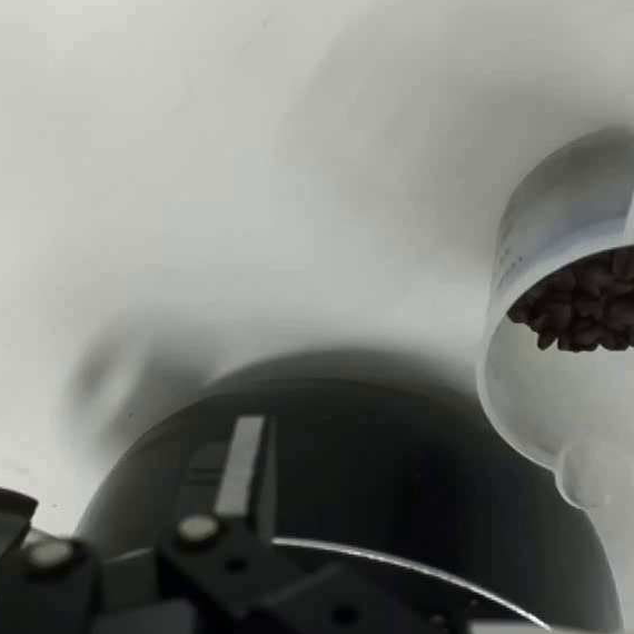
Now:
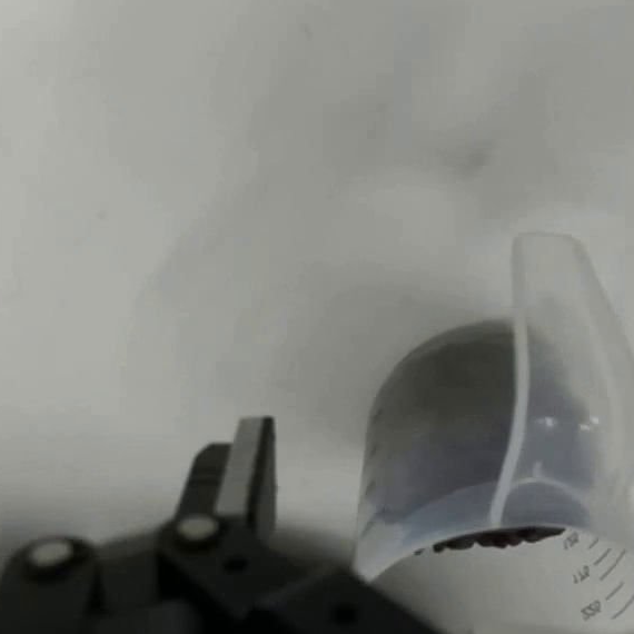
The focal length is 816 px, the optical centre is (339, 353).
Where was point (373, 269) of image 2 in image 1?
[511, 69]
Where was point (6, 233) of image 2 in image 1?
[180, 38]
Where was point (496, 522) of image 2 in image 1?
[631, 240]
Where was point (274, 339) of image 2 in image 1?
[413, 147]
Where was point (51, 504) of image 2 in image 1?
[200, 325]
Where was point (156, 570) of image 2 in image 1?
on the gripper
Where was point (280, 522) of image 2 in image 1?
[408, 349]
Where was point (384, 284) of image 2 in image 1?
[521, 85]
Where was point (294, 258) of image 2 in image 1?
[437, 59]
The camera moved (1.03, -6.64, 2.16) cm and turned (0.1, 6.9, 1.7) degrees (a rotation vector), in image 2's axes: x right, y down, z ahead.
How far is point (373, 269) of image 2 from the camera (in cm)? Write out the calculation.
In image 1: (511, 69)
Lens distortion: small
With the camera's turn undone = (511, 69) rotated by (-0.1, -6.9, -1.7) degrees = (402, 72)
Parallax in y = 72 - 269 = -197 px
Pixels from centre = 72 - 353 = -281 px
Depth = (focal length * move down - pixels from centre * move ahead) / parallax = (816 * (-6.64) - (-281) * 2.16) / (-197) = (-5418.24 - (-606.96)) / (-197) = -4811.28 / (-197) = 24.4 cm
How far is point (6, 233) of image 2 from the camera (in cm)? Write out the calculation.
In image 1: (180, 38)
Lens distortion: small
With the camera's turn undone = (180, 38) rotated by (-0.1, -6.9, -1.7) degrees = (65, 36)
Parallax in y = 36 - 233 = -197 px
Pixels from centre = 36 - 353 = -317 px
Depth = (focal length * move down - pixels from centre * move ahead) / parallax = (816 * (-6.64) - (-317) * 2.16) / (-197) = (-5418.24 - (-684.72)) / (-197) = -4733.52 / (-197) = 24.0 cm
